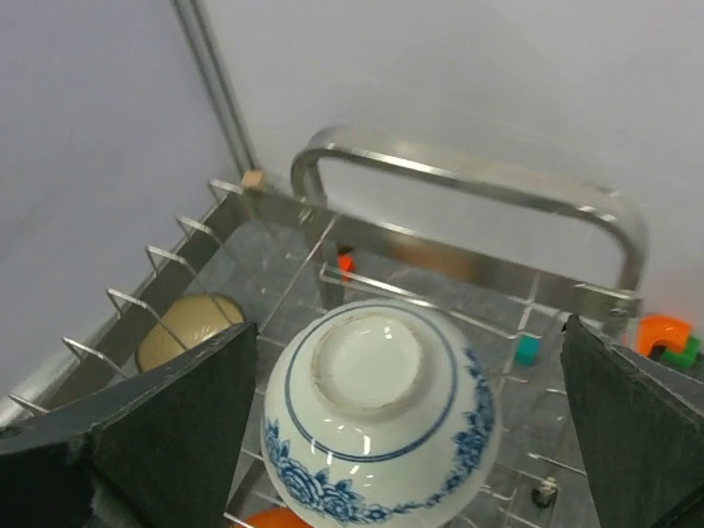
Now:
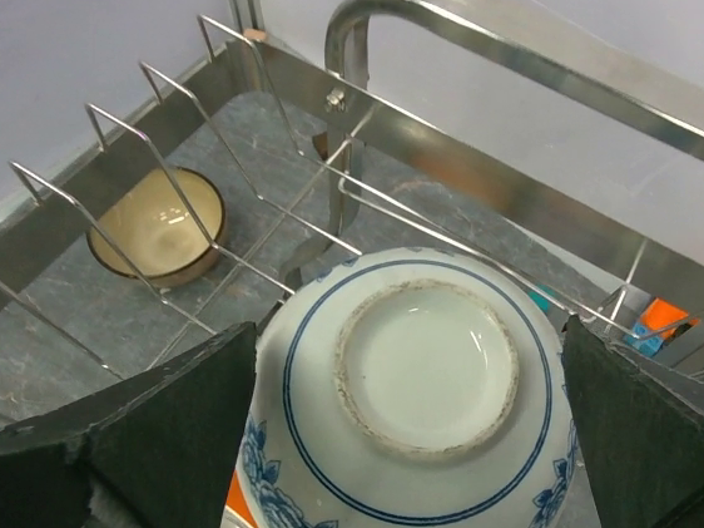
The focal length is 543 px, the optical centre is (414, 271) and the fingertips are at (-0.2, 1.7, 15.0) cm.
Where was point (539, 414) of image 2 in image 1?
[447, 382]
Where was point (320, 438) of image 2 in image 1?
[308, 422]
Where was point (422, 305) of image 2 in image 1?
[363, 328]
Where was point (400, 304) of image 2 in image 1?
[349, 330]
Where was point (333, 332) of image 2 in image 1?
[309, 353]
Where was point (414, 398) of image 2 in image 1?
[362, 386]
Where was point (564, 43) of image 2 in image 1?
[431, 154]
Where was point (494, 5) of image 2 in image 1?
[386, 140]
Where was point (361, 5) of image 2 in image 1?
[310, 153]
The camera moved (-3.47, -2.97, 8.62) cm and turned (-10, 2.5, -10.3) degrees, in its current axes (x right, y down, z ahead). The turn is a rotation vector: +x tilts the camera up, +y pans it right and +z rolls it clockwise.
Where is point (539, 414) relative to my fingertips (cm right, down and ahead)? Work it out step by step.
Same point in image 1: (447, 382)
Lens distortion: small
Corrected for the turn = (447, 382) rotated by (10, -2.5, 10.3) degrees = (411, 288)
Parallax in x = 411 − 539 = -128 px
Pixels from centre = 411 − 414 = -3 px
Depth = (focal length × move right − pixels from centre × move ahead) / parallax = (543 × (-3.47) − (-3) × 8.62) / (-128) = (-1884.21 − (-25.86)) / (-128) = -1858.35 / (-128) = 14.5 cm
Right of the camera = (x − centre x) × depth / focal length = (539 − 414) × 14.5 / 543 = 3.3 cm
Down from the camera = (y − centre y) × depth / focal length = (414 − 271) × 14.5 / 543 = 3.8 cm
Offset = (right, down, depth) − fingertips = (3.3, 3.8, 14.5) − (-0.2, 1.7, 15.0) = (3.5, 2.1, -0.5) cm
Is that point where the fingertips would close? maybe
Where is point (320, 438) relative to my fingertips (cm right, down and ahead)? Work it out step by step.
Same point in image 1: (308, 422)
Lens distortion: small
Corrected for the turn = (308, 422) rotated by (10, -2.5, 10.3) degrees = (270, 302)
Parallax in y = 302 − 438 = -136 px
Pixels from centre = 302 − 271 = 31 px
Depth = (focal length × move down − pixels from centre × move ahead) / parallax = (543 × (-2.97) − 31 × 8.62) / (-136) = (-1612.71 − 267.22) / (-136) = -1879.93 / (-136) = 13.8 cm
Right of the camera = (x − centre x) × depth / focal length = (320 − 414) × 13.8 / 543 = -2.4 cm
Down from the camera = (y − centre y) × depth / focal length = (438 − 271) × 13.8 / 543 = 4.2 cm
Offset = (right, down, depth) − fingertips = (-2.4, 4.2, 13.8) − (-0.2, 1.7, 15.0) = (-2.2, 2.5, -1.2) cm
Is that point where the fingertips would close? maybe
